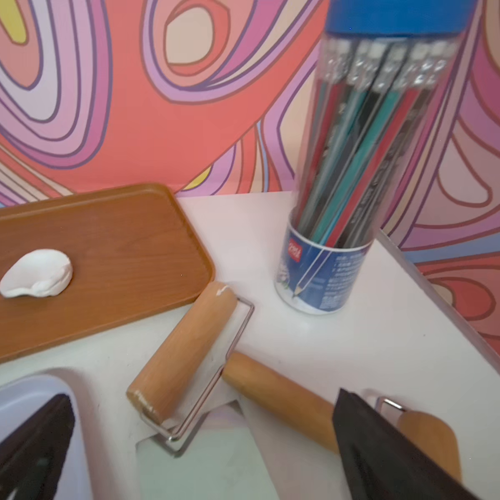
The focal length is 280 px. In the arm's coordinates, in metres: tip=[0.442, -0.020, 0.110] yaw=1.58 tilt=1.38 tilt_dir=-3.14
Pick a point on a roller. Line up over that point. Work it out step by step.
Roller: pixel (183, 351)
Where the gripper would land: (206, 499)
Error right in the image ≈ -0.018 m
Error up in the image ≈ 0.075 m
Image right, in the arm's axes = (cos(yaw), sin(yaw)) = (cos(1.58), sin(1.58)) = (-0.009, 1.000)
Image up, in the arm's axes = (-sin(yaw), cos(yaw)) = (-1.000, -0.009)
Move = error right * image right + error up * image up = -0.018 * (-0.009, 1.000) + 0.075 * (-1.000, -0.009) = (-0.075, -0.019) m
New position = tip + move = (0.442, -0.020) + (-0.075, -0.019) = (0.367, -0.039) m
Length of the move = sqrt((-0.075)^2 + (-0.019)^2) = 0.077 m
Lined up before moving (within 0.02 m)? 0.077 >= 0.02, so no
